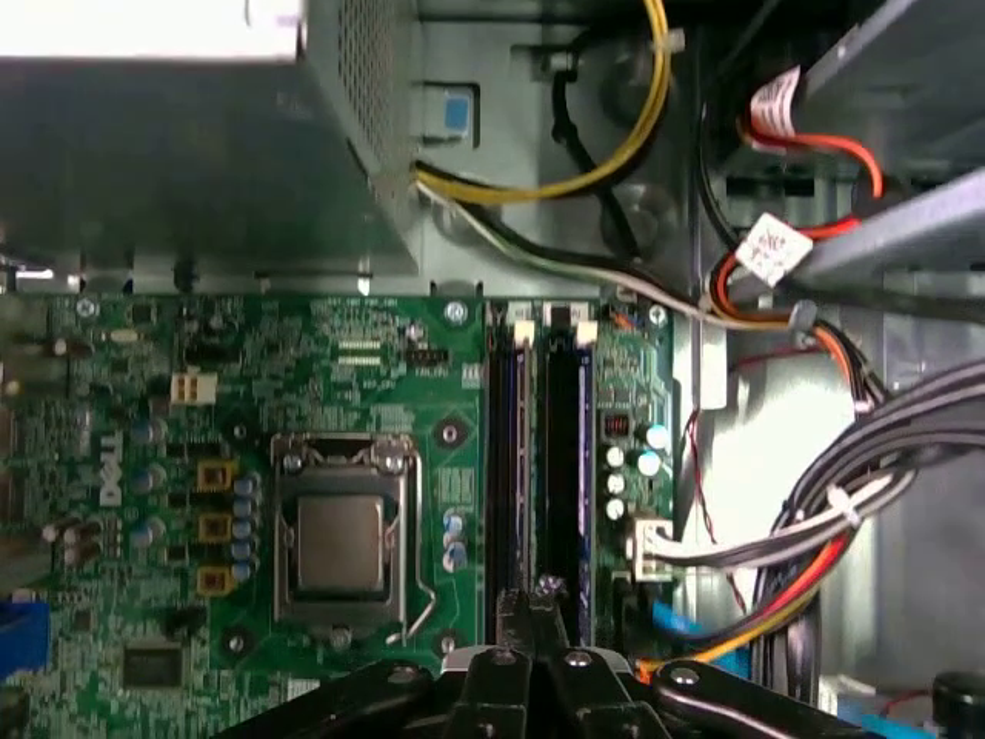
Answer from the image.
Estimate the true distance between the CPU socket @ (x=340, y=539) and the grey power-supply box @ (x=186, y=154). In inches, please. Tell me briefly.
Answer:
Roughly 5.5 in in a straight line.
Quick one: is the CPU socket under 0.78 in wide? Answer yes or no.
Answer:
No.
Camera-to-grey power-supply box range in inches? Tell me briefly.
Answer:
That's 4.4 in.
Depth estimate for the motherboard, please. In inches, please. Tell me briefly.
Answer:
It's roughly 8.4 in from the lens.
How long is it, the CPU socket in inches? Tell me briefly.
Answer:
Best guess, 2.6 in.
